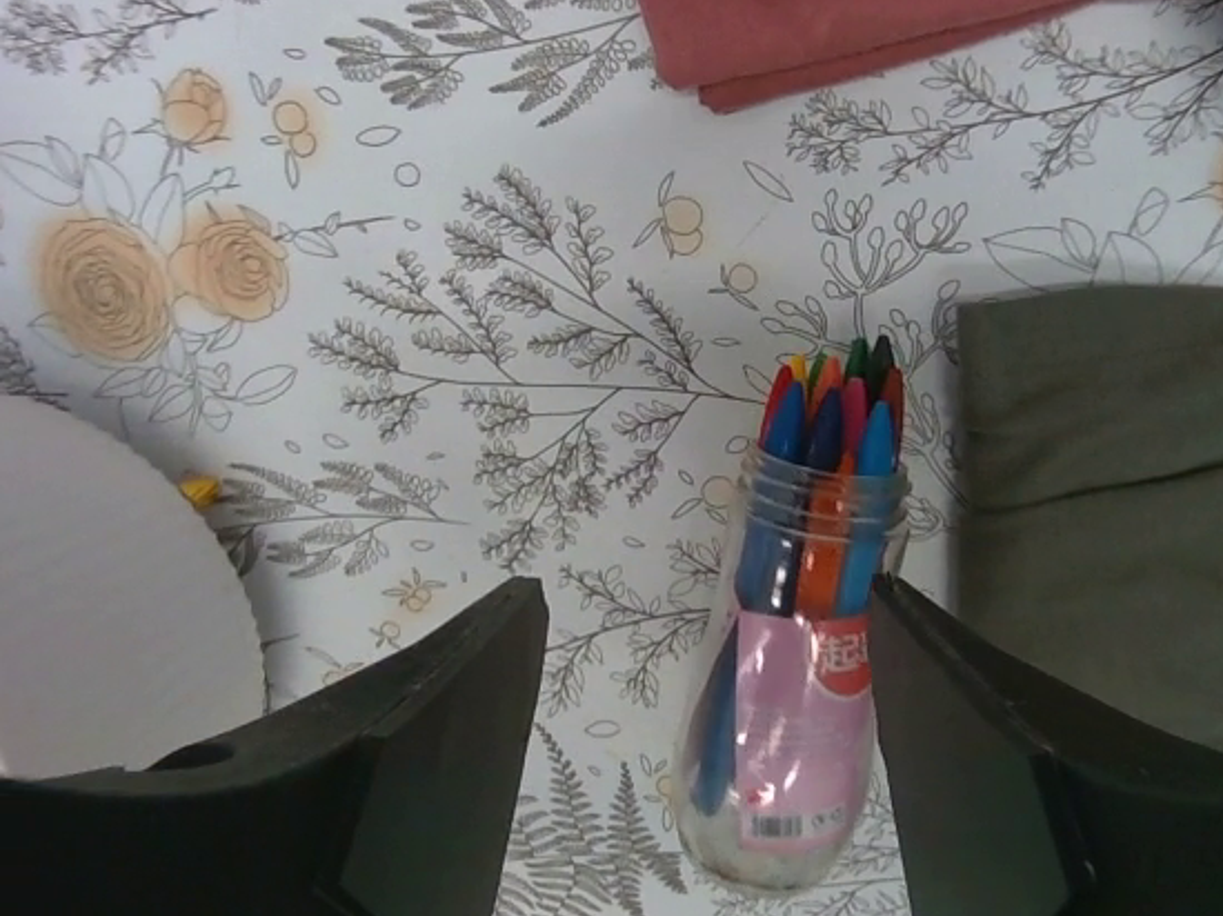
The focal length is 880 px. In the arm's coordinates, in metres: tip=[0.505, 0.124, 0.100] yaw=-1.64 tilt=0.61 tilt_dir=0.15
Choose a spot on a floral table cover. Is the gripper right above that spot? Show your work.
Floral table cover: pixel (372, 236)
Spot straight below the gripper: (733, 529)
Offset right in the picture ≈ -0.098 m
Offset up in the picture ≈ 0.060 m
Picture right, in the arm's axes = (cos(yaw), sin(yaw)) = (cos(-1.64), sin(-1.64)) = (-0.069, -0.998)
Picture up, in the arm's axes = (-sin(yaw), cos(yaw)) = (0.998, -0.069)
Move = offset right · picture right + offset up · picture up = -0.098 · (-0.069, -0.998) + 0.060 · (0.998, -0.069) = (0.067, 0.094) m
New position = tip + move = (0.505, 0.124) + (0.067, 0.094) = (0.572, 0.218) m
Length of the move = √(0.067² + 0.094²) = 0.115 m
Lined up (within 0.02 m)? 0.115 ≥ 0.02, so no
